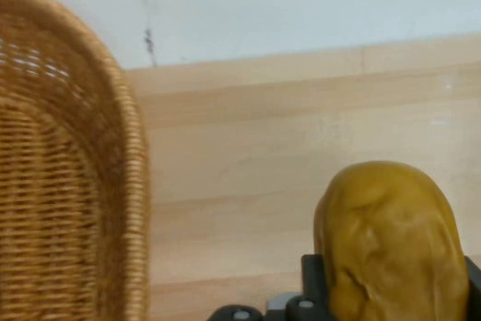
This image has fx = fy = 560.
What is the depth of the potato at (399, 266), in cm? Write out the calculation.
True size ≈ 3.9 cm
Opposite edges: (326, 274), (464, 260)
Size in the image = √((464 - 326)² + (274 - 260)²) = 139 px
Depth = focal length × true size / size in the image = 560 × 3.9 / 139 = 15.7 cm
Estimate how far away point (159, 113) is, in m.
0.35
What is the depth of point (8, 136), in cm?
33.9
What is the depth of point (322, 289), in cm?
15.2
